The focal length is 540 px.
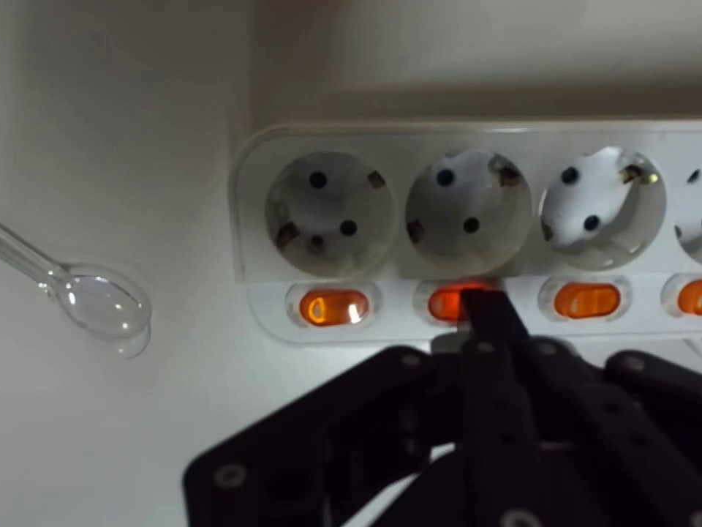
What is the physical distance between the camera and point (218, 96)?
190 mm

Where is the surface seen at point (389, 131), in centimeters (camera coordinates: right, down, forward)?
(1.1, -3.9, 15.7)

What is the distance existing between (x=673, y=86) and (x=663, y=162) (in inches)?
2.20

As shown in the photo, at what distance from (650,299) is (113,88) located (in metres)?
0.194

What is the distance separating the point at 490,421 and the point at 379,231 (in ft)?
0.297

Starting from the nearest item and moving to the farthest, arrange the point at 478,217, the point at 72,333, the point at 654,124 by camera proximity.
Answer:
the point at 654,124 → the point at 478,217 → the point at 72,333

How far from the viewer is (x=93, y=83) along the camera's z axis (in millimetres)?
188

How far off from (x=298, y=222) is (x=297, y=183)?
0.52 inches

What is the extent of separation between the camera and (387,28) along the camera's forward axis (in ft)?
0.608

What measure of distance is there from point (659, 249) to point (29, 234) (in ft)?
0.711

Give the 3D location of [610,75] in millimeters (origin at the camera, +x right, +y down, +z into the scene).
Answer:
(96, -70, 192)

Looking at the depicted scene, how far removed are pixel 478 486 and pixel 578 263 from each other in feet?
0.378

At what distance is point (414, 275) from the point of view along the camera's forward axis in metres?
0.170

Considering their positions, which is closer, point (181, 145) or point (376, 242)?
point (376, 242)

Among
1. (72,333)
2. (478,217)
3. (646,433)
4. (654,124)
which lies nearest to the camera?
(646,433)

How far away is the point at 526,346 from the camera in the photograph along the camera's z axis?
5.00 inches

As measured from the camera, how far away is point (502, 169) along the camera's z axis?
169 millimetres

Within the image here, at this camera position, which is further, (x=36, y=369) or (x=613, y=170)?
(x=36, y=369)

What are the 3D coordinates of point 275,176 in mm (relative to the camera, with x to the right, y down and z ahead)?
(-22, -26, 161)

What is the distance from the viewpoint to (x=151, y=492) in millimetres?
239

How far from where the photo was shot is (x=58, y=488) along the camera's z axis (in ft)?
0.775

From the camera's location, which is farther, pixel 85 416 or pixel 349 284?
pixel 85 416

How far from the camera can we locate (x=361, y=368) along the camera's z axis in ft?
0.385
